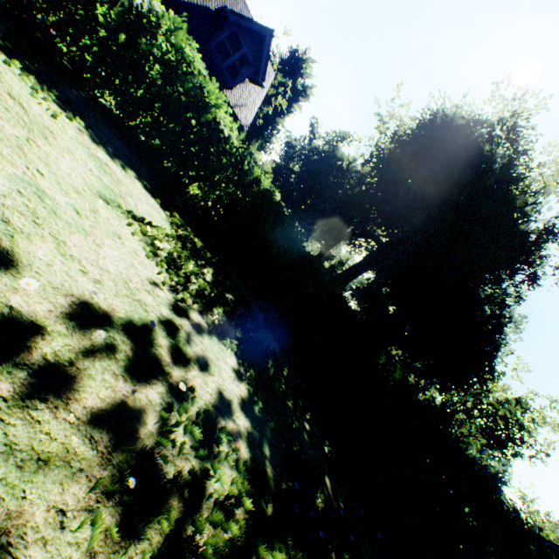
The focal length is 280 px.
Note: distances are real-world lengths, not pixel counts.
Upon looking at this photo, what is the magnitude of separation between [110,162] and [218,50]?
22.3m

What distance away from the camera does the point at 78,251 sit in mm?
2486

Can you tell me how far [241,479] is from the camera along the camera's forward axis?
243 cm

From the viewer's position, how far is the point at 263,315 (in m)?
7.79

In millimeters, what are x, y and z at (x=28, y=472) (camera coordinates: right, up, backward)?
(-1153, -888, -1283)

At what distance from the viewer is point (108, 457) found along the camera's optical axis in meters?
1.62

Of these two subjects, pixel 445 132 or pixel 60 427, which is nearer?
pixel 60 427

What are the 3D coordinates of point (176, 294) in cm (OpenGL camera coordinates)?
(-135, -20, -367)

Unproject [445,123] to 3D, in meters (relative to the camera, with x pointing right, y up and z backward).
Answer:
(16.80, 15.74, -28.22)

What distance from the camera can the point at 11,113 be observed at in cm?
289

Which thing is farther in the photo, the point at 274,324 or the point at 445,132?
the point at 445,132

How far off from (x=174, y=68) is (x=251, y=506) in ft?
25.2

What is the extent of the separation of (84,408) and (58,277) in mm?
1032

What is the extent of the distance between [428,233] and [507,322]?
1584cm

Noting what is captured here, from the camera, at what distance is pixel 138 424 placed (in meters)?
1.94

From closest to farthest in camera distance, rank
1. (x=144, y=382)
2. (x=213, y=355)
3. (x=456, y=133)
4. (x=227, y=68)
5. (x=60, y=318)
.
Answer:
(x=60, y=318) → (x=144, y=382) → (x=213, y=355) → (x=227, y=68) → (x=456, y=133)

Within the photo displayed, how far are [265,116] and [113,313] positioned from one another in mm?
53111

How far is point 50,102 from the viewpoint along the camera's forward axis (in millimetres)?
3904

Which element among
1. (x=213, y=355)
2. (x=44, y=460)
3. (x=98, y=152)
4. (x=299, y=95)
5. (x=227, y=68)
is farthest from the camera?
(x=299, y=95)

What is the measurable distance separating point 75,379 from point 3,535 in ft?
2.57

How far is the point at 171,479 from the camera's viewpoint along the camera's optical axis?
1849 mm

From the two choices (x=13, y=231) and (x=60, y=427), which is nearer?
(x=60, y=427)

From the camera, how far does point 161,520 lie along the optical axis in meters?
1.64
